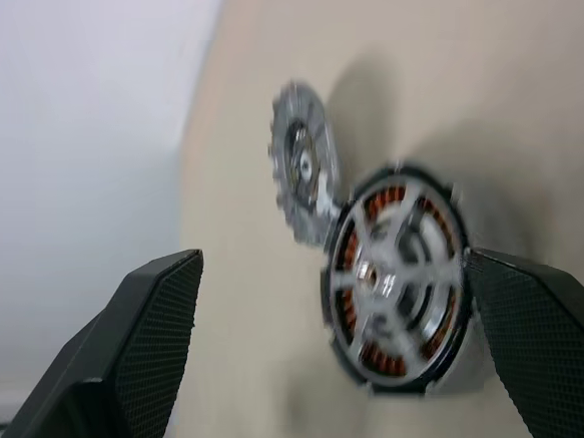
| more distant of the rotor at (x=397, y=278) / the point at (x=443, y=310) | rotor at (x=397, y=278) |
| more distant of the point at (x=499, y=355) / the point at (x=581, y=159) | point at (x=581, y=159) |
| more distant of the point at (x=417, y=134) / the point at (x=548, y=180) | point at (x=417, y=134) |
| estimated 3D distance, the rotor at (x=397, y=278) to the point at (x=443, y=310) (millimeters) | 24 |
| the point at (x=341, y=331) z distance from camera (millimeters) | 163 |
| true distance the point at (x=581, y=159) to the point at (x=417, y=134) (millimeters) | 73 |
